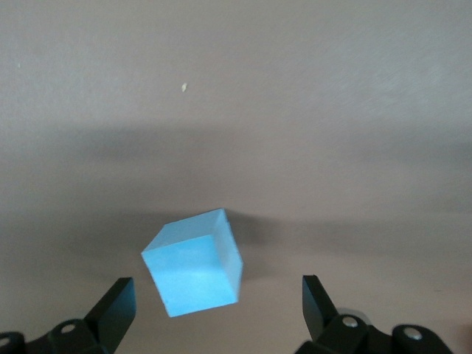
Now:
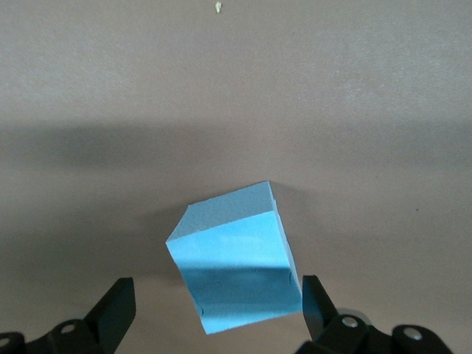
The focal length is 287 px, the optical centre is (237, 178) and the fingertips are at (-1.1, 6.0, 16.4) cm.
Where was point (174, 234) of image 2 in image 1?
[148, 247]
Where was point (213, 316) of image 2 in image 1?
[172, 303]
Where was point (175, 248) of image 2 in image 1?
[147, 257]
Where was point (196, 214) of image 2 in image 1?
[167, 233]
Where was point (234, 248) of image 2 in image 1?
[188, 259]
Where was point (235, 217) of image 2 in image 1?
[189, 237]
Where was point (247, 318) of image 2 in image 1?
[195, 306]
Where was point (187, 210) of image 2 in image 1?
[162, 229]
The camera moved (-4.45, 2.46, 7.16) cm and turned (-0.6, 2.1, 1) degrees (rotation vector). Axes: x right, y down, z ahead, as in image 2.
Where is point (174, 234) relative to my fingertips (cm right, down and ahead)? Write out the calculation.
Match in image 1: (148, 247)
Lens distortion: small
Corrected for the turn = (148, 247) rotated by (0.6, -2.1, -1) degrees = (138, 246)
Disparity in x = 138 - 174 = -36 px
Pixels from centre = 138 - 237 = -99 px
Depth = (focal length · move right - pixels from centre · move ahead) / disparity = (287 · (-4.45) - (-99) · 7.16) / (-36) = (-1277.15 - (-708.84)) / (-36) = -568.31 / (-36) = 15.8 cm
Right of the camera = (x - centre x) · depth / focal length = (174 - 237) · 15.8 / 287 = -3.5 cm
Down from the camera = (y - centre y) · depth / focal length = (234 - 178) · 15.8 / 287 = 3.1 cm
From the fingertips = (right, down, depth) - fingertips = (-3.5, 3.1, 15.8) - (-1.1, 6.0, 16.4) = (-2.4, -2.9, -0.6) cm
Between the fingers? no
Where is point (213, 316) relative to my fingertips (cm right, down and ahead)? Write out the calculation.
Match in image 1: (172, 303)
Lens distortion: small
Corrected for the turn = (172, 303) rotated by (0.6, -2.1, -1) degrees = (163, 302)
Disparity in x = 163 - 213 = -50 px
Pixels from centre = 163 - 237 = -74 px
Depth = (focal length · move right - pixels from centre · move ahead) / disparity = (287 · (-4.45) - (-74) · 7.16) / (-50) = (-1277.15 - (-529.84)) / (-50) = -747.31 / (-50) = 14.9 cm
Right of the camera = (x - centre x) · depth / focal length = (213 - 237) · 14.9 / 287 = -1.2 cm
Down from the camera = (y - centre y) · depth / focal length = (316 - 178) · 14.9 / 287 = 7.2 cm
From the fingertips = (right, down, depth) - fingertips = (-1.2, 7.2, 14.9) - (-1.1, 6.0, 16.4) = (-0.1, 1.2, -1.5) cm
Between the fingers? maybe
